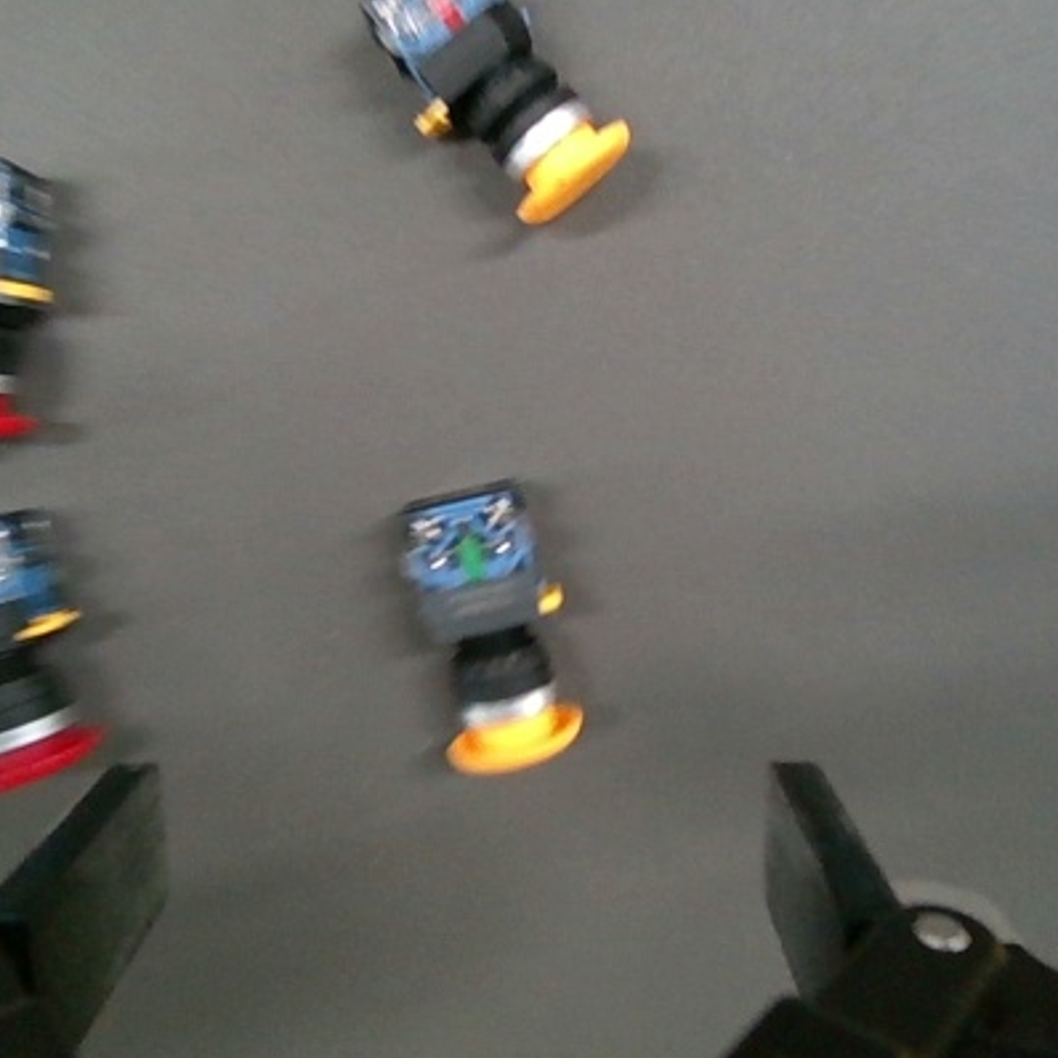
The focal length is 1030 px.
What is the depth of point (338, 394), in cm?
31.0
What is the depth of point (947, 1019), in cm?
9.1
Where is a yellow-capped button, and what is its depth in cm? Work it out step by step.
Pixel: (591, 152)
Edges: (518, 215), (621, 123)
Size in pixels = sqrt((621 - 518)**2 + (215 - 123)**2) = 138 px
Real size ~ 3.7 cm
Distance from the camera = focal length * real size / size in pixels = 1030 * 3.7 / 138 = 27.6 cm
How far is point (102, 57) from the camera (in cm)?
29.9
